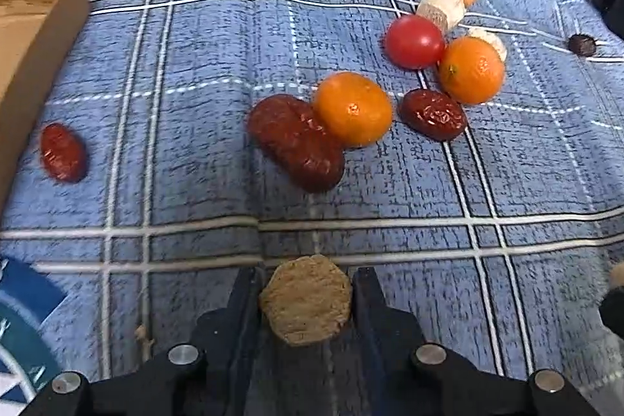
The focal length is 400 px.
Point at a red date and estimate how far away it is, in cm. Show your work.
Pixel: (285, 126)
Edge pixels: (263, 99), (334, 186)
Span in the image = sqrt((334 - 263)^2 + (186 - 99)^2) = 112 px
Physical span ≈ 4.4 cm
Depth = focal length * physical span / span in the image = 400 * 4.4 / 112 = 15.7 cm
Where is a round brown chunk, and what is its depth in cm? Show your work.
Pixel: (307, 298)
Edge pixels: (268, 320), (348, 279)
Span in the image = sqrt((348 - 268)^2 + (320 - 279)^2) = 90 px
Physical span ≈ 2.7 cm
Depth = focal length * physical span / span in the image = 400 * 2.7 / 90 = 12.0 cm
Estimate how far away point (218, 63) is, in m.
0.19
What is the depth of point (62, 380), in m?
0.06
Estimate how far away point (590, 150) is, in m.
0.19
